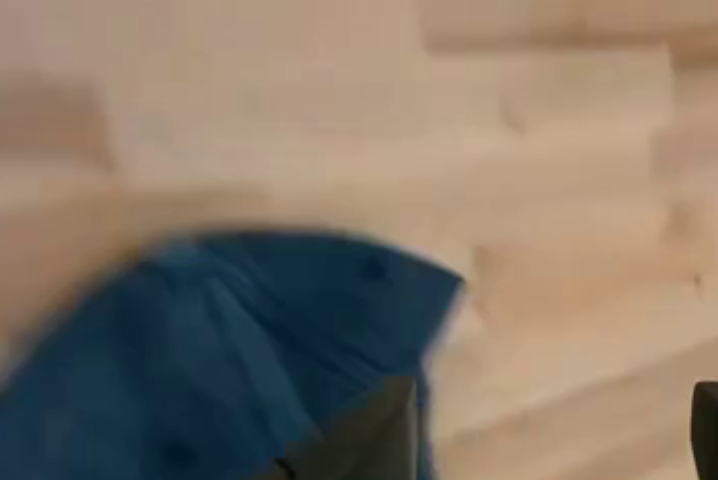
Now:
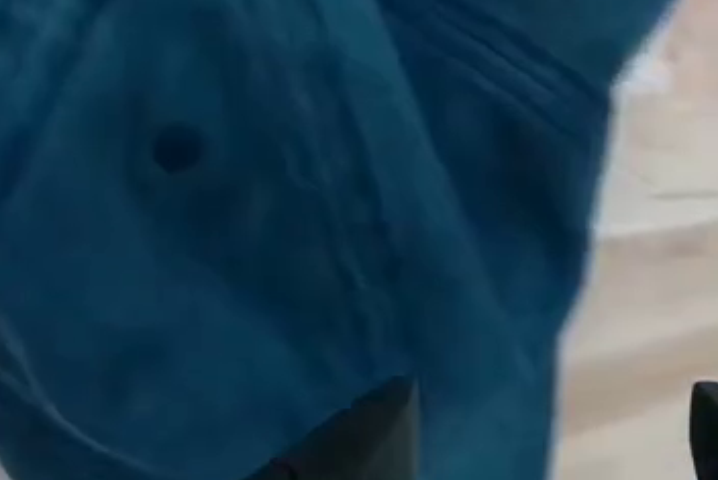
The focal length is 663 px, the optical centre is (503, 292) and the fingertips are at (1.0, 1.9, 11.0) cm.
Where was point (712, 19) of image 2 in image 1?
[504, 280]
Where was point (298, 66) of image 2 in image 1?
[237, 407]
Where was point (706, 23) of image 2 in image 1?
[501, 283]
